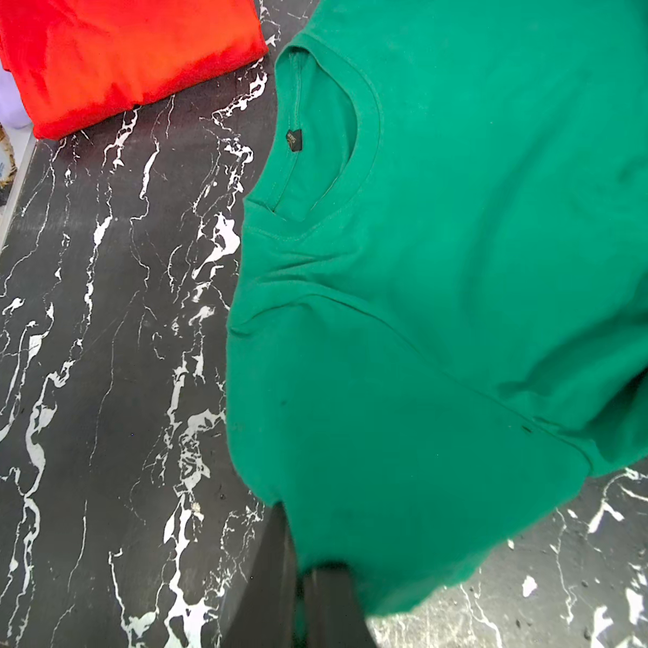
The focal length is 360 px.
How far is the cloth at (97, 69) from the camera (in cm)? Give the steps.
Actual span ≈ 21.0 cm
Edges: (6, 69), (234, 69)
Span in the image = 234 - 6 = 228 px
Depth = focal length * actual span / span in the image = 360 * 21.0 / 228 = 33.2 cm
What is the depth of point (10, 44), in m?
0.333
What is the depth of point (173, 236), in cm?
31.4
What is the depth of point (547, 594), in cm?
19.7
